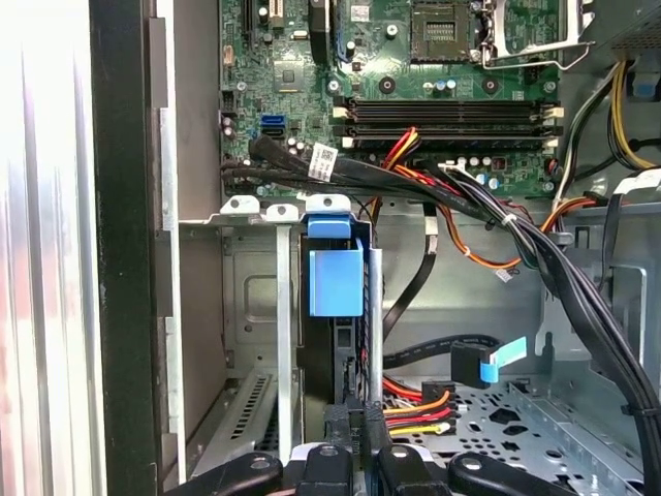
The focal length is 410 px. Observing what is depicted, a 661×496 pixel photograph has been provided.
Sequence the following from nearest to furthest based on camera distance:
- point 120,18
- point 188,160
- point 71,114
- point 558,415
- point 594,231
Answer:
point 120,18
point 188,160
point 594,231
point 558,415
point 71,114

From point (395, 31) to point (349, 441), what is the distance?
0.28 m

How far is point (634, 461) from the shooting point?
0.22 meters

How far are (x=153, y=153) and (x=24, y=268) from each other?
252 millimetres

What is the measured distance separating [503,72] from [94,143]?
0.897 ft

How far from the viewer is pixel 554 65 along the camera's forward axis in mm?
290

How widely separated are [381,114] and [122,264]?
0.21 m

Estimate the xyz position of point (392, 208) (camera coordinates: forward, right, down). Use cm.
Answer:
(31.0, 4.9, -3.3)

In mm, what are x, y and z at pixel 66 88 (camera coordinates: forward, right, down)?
(310, -200, -125)

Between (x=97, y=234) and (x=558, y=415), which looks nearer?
(x=97, y=234)

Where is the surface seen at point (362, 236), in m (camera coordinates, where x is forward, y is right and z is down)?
(0.173, 0.014, -0.007)

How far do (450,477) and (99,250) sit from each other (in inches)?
5.17

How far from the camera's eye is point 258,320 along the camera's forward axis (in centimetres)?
31.6

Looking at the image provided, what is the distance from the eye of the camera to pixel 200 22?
0.25m

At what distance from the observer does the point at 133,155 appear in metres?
0.14

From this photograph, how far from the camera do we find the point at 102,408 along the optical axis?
0.482ft

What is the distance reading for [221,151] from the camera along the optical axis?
296 millimetres

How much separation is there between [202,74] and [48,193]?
0.16 meters

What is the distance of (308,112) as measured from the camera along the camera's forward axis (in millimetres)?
295

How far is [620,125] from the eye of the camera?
27.1cm

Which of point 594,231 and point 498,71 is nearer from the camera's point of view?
point 594,231

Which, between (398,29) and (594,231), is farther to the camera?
(398,29)

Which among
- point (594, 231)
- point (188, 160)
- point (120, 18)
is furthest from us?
point (594, 231)
